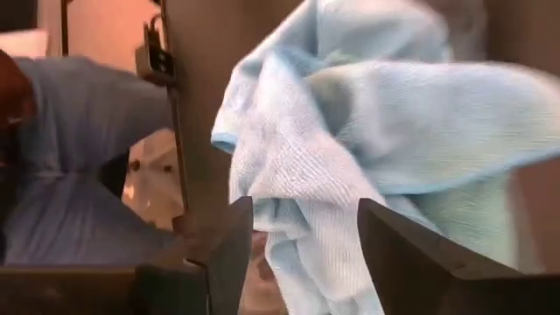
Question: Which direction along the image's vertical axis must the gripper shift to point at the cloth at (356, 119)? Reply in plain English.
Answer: The answer is up.

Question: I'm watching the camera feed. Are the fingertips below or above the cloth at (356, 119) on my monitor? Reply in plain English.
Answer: In the shot, the fingertips are below the cloth at (356, 119).

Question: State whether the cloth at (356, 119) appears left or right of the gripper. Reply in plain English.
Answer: My answer: right.

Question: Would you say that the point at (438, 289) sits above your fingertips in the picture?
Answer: No.

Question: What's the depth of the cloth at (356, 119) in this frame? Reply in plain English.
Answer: Its depth is about 15.3 cm.

